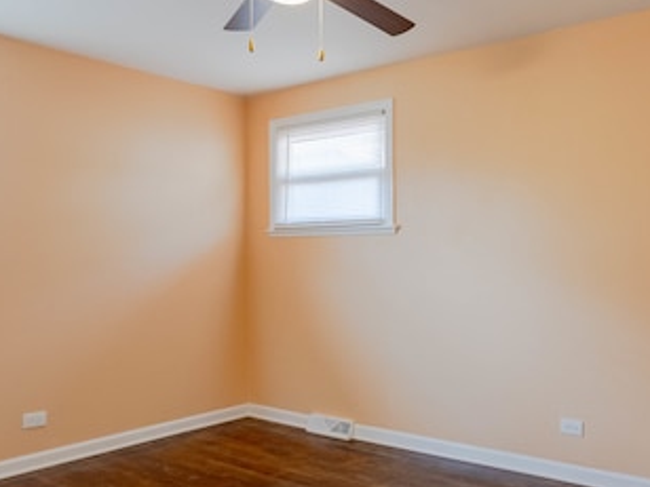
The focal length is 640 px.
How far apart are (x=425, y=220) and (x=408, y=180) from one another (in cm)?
31

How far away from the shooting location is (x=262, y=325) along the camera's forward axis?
5287 mm

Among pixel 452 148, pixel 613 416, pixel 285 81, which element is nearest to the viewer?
pixel 613 416

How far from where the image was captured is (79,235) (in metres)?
4.48

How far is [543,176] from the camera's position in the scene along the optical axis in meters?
3.60

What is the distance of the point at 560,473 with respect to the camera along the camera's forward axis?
3.48m

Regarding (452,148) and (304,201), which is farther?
(304,201)

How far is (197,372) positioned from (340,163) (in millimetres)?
1950

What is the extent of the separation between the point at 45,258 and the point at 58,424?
3.48 ft

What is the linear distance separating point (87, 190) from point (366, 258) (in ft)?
6.19

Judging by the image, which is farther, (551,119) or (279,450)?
(279,450)

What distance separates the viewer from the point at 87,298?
4500 millimetres

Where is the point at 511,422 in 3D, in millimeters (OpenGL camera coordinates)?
(1142, -1093, -3716)

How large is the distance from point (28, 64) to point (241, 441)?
2784 millimetres

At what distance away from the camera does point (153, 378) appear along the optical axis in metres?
4.82

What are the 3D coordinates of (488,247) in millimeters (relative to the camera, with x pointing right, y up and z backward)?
(1024, -27, -3845)

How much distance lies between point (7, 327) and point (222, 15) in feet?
7.40

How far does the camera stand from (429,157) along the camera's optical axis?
4162mm

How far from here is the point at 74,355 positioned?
443 cm

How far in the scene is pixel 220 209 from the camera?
5276mm

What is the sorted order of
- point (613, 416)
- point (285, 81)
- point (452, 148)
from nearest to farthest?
point (613, 416), point (452, 148), point (285, 81)

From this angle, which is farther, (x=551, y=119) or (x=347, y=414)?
(x=347, y=414)

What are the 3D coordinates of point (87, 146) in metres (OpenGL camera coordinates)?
(-1.51, 0.63, -4.51)
